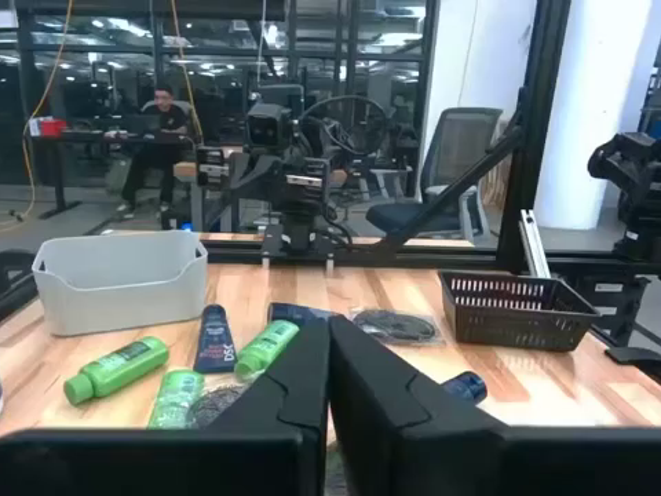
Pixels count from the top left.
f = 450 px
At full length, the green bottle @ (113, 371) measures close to 9.8 cm.
